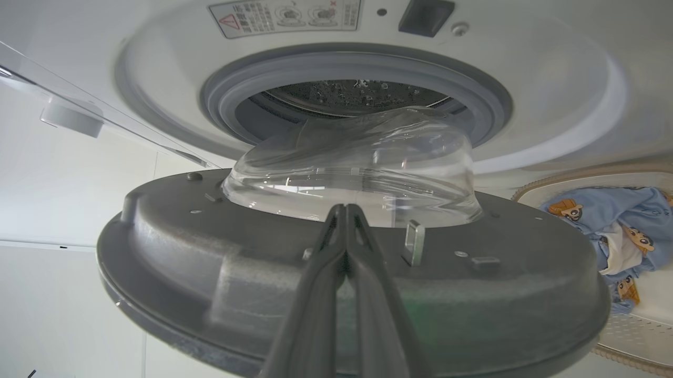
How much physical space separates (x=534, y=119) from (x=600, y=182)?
198 mm

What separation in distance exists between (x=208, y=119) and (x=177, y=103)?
3.8cm

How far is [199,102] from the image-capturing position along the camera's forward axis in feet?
0.826

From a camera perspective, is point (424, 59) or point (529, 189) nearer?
point (424, 59)

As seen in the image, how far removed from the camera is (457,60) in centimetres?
16.7

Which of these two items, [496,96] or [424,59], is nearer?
[424,59]

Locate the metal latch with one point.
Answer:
[413,239]

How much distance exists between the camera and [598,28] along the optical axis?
0.110 meters

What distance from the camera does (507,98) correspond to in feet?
0.656

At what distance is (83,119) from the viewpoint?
11.00 inches

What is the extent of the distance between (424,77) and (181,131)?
30.4cm

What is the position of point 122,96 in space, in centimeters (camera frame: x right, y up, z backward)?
(-19.5, 10.4, -22.8)

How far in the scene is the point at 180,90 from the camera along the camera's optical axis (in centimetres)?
22.8

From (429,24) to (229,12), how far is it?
11.2 centimetres

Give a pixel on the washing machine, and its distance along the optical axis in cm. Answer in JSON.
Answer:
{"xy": [552, 94], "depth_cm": 18.3}

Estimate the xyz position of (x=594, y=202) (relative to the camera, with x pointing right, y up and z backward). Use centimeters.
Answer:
(34.9, 1.0, -33.1)

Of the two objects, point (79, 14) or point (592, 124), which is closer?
point (79, 14)

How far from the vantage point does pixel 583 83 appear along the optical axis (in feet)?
0.520

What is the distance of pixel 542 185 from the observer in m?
0.371
